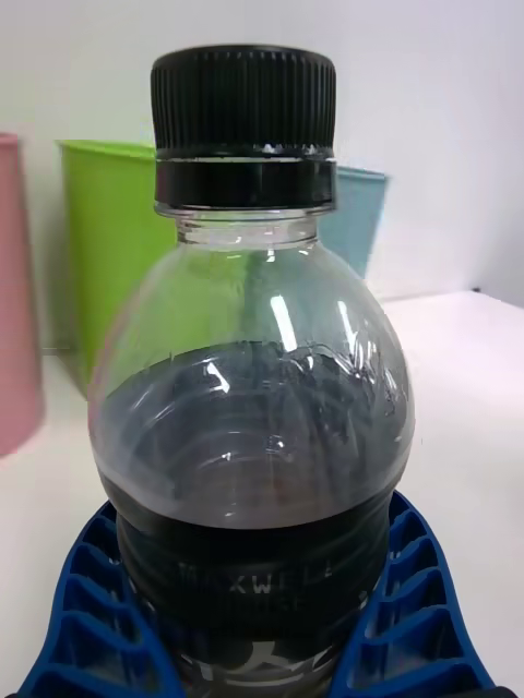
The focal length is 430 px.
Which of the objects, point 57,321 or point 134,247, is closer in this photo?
point 134,247

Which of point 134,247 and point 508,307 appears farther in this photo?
point 508,307

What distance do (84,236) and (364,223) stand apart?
10.33 inches

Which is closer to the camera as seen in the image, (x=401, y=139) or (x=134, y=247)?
(x=134, y=247)

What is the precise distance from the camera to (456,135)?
0.655 meters

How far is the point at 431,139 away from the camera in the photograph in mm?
629

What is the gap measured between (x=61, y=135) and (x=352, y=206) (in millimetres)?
274

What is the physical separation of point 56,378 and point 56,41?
11.70 inches

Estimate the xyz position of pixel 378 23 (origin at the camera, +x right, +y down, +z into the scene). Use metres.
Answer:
(0.138, -0.383, 0.496)

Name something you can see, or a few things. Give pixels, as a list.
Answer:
- PET bottle (257, 436)

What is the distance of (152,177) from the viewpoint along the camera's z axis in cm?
28.6

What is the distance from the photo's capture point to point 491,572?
282mm

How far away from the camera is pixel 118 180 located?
0.289 metres

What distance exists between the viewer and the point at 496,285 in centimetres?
94.2

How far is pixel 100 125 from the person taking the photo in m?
0.396

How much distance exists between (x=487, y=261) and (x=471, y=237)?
104 millimetres

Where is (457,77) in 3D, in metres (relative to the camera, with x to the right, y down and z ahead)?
(0.279, -0.387, 0.601)

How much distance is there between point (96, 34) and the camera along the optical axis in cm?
36.3
